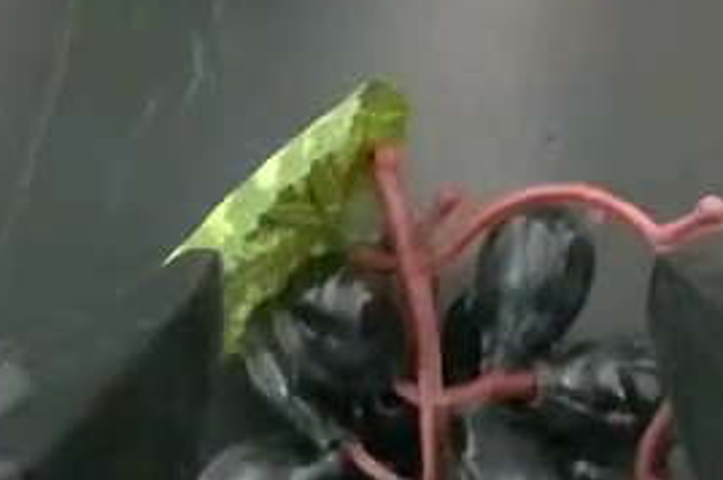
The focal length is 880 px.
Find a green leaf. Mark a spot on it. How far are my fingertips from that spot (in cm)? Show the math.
Where the fingertips would meet: pixel (442, 288), depth ~ 11.0 cm
Green leaf: pixel (290, 217), depth ~ 13.1 cm
Ahead = object depth - fingertip depth = 13.1 - 11.0 = 2.1 cm
Right of the fingertips ~ -2.1 cm
Down from the fingertips ~ -0.7 cm
Distance = sqrt(ahead**2 + right**2 + down**2) = sqrt(2.1**2 + (-2.1)**2 + (-0.7)**2) = 3.1 cm
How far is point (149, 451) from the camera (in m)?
0.079
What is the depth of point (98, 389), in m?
0.069
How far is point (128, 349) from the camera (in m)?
0.076
